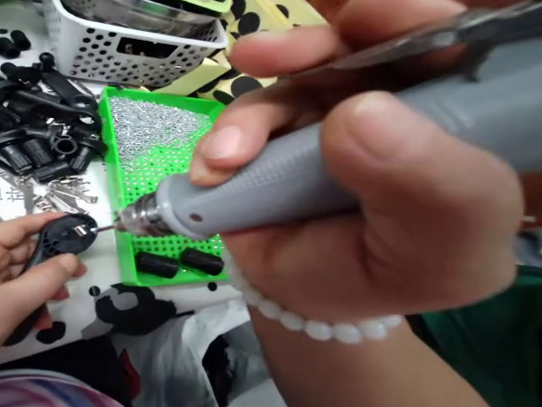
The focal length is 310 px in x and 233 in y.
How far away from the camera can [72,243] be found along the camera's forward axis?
0.565 feet

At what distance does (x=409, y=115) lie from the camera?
0.226 feet

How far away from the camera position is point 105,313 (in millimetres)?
211

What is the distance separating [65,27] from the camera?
0.203m

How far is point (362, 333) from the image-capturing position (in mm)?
137

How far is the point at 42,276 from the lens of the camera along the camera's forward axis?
0.139 meters

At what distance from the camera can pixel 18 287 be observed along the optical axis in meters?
0.127

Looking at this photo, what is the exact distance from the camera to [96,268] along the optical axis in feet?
0.716

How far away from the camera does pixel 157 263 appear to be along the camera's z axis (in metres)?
0.225
